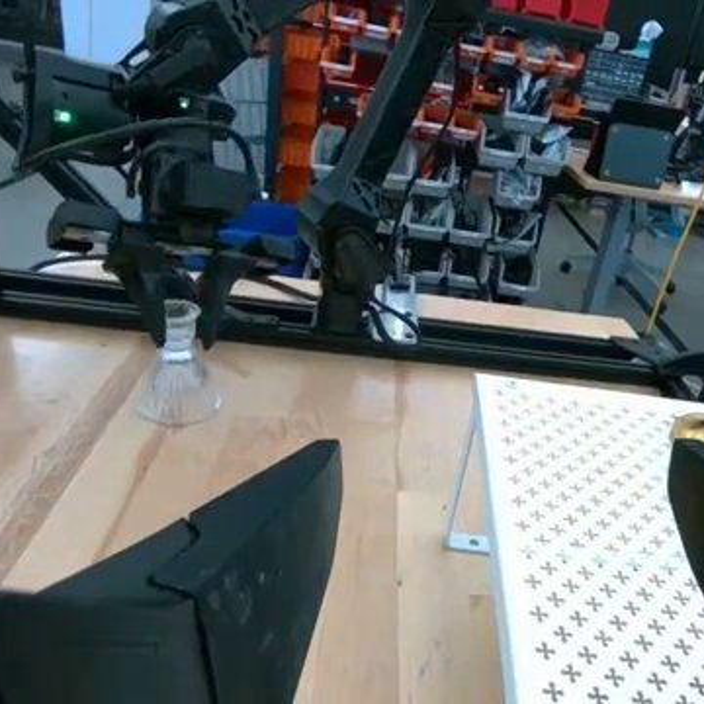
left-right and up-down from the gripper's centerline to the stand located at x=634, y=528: Right: 8.0 cm / down: 12.4 cm.
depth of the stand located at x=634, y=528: 29.5 cm.
